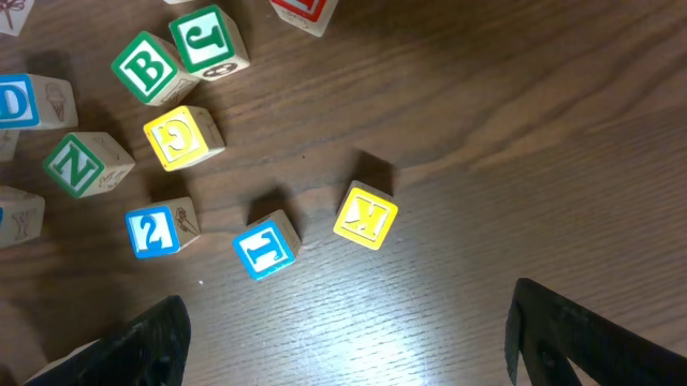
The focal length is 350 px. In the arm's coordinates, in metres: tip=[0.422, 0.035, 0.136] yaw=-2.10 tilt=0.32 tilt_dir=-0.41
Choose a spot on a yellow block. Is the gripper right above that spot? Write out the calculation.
Yellow block: pixel (366, 219)
Going straight down, the gripper lands at: (348, 228)
Offset right in the picture ~ 0.010 m
Offset up in the picture ~ 0.006 m
Picture right, in the arm's axes = (cos(yaw), sin(yaw)) = (cos(-2.10), sin(-2.10)) = (-0.505, -0.863)
Picture up, in the arm's axes = (-sin(yaw), cos(yaw)) = (0.863, -0.505)
Move = offset right * picture right + offset up * picture up = 0.010 * (-0.505, -0.863) + 0.006 * (0.863, -0.505) = (0.000, -0.012) m
New position = tip + move = (0.422, 0.035) + (0.000, -0.012) = (0.422, 0.023) m
Length of the move = sqrt(0.000**2 + (-0.012)**2) = 0.012 m
Lined up (within 0.02 m)? 0.012 < 0.02, so yes
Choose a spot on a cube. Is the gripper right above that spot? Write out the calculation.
Cube: pixel (89, 164)
Going straight down, the gripper lands at: (348, 228)
Offset right in the picture ~ -0.155 m
Offset up in the picture ~ 0.037 m
Picture right, in the arm's axes = (cos(yaw), sin(yaw)) = (cos(-2.10), sin(-2.10)) = (-0.505, -0.863)
Picture up, in the arm's axes = (-sin(yaw), cos(yaw)) = (0.863, -0.505)
Move = offset right * picture right + offset up * picture up = -0.155 * (-0.505, -0.863) + 0.037 * (0.863, -0.505) = (0.110, 0.115) m
New position = tip + move = (0.422, 0.035) + (0.110, 0.115) = (0.532, 0.150) m
Length of the move = sqrt(0.110**2 + 0.115**2) = 0.159 m
Lined up (within 0.02 m)? 0.159 >= 0.02, so no
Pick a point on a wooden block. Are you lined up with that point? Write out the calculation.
Wooden block: pixel (148, 70)
Going straight down, the gripper lands at: (348, 228)
Offset right in the picture ~ -0.114 m
Offset up in the picture ~ 0.091 m
Picture right, in the arm's axes = (cos(yaw), sin(yaw)) = (cos(-2.10), sin(-2.10)) = (-0.505, -0.863)
Picture up, in the arm's axes = (-sin(yaw), cos(yaw)) = (0.863, -0.505)
Move = offset right * picture right + offset up * picture up = -0.114 * (-0.505, -0.863) + 0.091 * (0.863, -0.505) = (0.136, 0.052) m
New position = tip + move = (0.422, 0.035) + (0.136, 0.052) = (0.558, 0.087) m
Length of the move = sqrt(0.136**2 + 0.052**2) = 0.146 m
Lined up (within 0.02 m)? 0.146 >= 0.02, so no
